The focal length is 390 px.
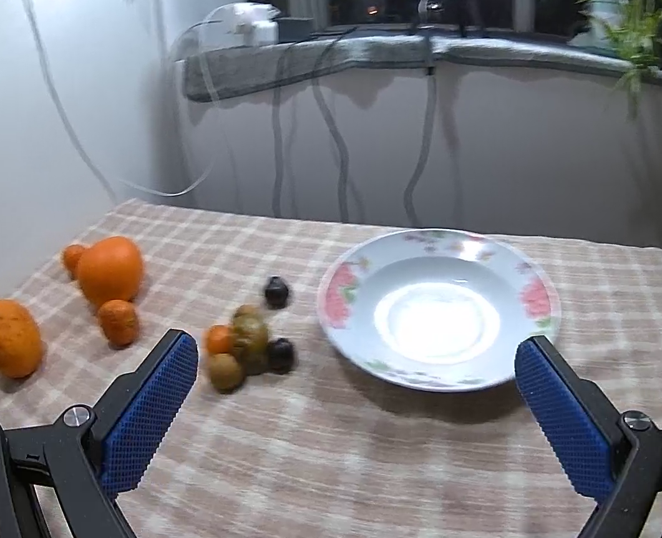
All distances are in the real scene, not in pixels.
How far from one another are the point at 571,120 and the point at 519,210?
0.17 metres

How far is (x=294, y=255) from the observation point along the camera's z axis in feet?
1.31

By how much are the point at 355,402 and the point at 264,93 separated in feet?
1.63

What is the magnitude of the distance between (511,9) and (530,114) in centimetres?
83.6

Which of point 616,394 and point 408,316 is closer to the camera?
point 616,394

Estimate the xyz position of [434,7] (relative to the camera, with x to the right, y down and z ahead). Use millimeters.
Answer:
(149, -380, 454)

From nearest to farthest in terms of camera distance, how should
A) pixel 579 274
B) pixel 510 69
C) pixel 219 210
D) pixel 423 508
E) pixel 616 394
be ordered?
1. pixel 423 508
2. pixel 616 394
3. pixel 579 274
4. pixel 510 69
5. pixel 219 210

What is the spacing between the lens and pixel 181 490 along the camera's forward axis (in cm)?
19.5

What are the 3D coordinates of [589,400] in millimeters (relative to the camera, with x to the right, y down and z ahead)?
(58, 32, 70)

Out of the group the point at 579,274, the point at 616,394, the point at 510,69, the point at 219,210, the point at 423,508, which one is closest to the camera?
the point at 423,508

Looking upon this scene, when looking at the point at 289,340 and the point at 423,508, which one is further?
the point at 289,340

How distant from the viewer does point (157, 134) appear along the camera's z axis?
606mm

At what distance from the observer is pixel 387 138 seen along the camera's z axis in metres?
0.55

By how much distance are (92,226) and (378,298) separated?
433mm

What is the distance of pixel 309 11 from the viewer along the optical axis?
108.6 cm

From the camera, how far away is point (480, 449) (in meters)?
0.20

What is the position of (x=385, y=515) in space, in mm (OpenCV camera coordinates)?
(27, 137, 180)

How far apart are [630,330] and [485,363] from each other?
0.15m

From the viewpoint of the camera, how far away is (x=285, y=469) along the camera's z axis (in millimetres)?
209

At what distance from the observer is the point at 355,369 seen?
273 millimetres

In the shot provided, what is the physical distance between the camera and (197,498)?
0.19m

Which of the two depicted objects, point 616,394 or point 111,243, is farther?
point 111,243

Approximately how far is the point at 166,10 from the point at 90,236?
1.354 feet
